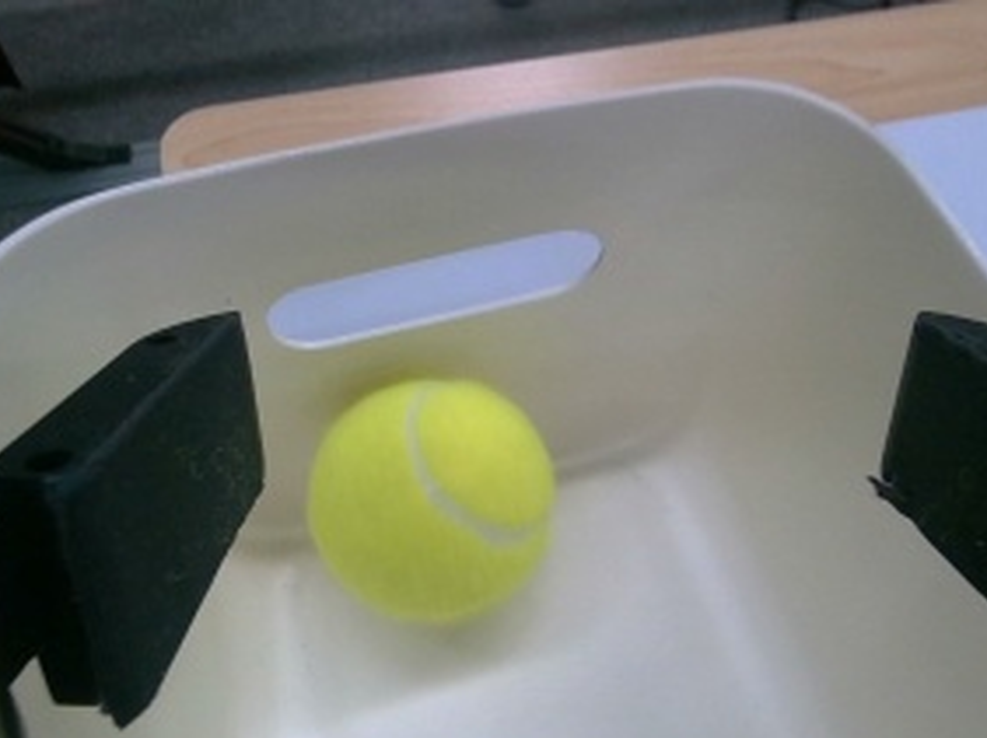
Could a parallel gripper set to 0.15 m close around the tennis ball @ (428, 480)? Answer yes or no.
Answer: yes
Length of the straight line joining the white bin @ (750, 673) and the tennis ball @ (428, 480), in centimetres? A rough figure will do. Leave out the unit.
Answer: 12
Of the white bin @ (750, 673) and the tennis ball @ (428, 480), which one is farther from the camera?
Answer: white bin
